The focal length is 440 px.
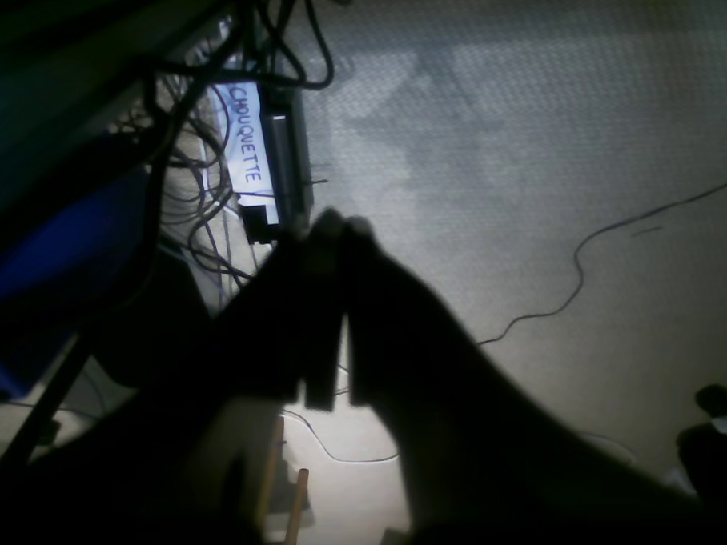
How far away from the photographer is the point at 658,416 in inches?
43.41

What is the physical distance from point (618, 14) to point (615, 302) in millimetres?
514

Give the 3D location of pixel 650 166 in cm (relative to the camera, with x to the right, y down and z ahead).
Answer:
(45.2, -16.7, 72.7)

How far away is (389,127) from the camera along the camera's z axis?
673 mm

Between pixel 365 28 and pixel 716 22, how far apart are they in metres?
0.469

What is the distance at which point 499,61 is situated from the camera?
62.9 cm

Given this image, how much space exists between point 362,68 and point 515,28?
0.691 feet

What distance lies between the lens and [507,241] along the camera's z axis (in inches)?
31.43

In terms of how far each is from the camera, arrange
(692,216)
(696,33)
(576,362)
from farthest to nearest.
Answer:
(576,362)
(692,216)
(696,33)

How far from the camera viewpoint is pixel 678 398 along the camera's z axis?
1067mm

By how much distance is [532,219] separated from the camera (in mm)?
774

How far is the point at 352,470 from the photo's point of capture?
1.275m

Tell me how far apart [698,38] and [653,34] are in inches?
2.51

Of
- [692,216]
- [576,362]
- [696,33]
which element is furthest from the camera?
[576,362]

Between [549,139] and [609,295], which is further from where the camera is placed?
[609,295]

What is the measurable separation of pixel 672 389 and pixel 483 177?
73.3 centimetres

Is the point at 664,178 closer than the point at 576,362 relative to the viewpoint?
Yes

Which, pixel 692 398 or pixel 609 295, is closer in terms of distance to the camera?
pixel 609 295

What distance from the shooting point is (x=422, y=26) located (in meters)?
0.601

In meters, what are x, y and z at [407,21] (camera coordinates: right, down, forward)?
(0.057, -0.338, 0.597)

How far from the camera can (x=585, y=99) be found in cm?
66.4

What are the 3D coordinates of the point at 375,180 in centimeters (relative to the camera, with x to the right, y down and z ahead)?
(1.8, -15.0, 72.0)

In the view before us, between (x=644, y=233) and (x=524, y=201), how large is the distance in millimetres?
228
